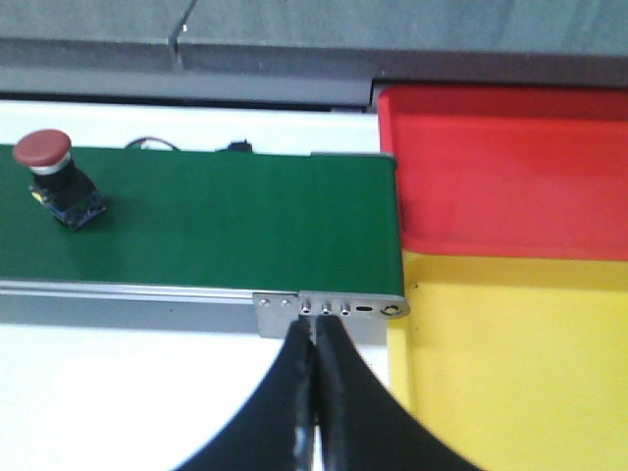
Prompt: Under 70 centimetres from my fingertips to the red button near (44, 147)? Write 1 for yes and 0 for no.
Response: 1

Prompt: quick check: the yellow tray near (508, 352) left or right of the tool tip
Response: The answer is right.

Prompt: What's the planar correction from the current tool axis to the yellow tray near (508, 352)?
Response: It's 152 millimetres right and 160 millimetres down.

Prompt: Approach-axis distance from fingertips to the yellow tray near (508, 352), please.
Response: Approx. 229 millimetres.

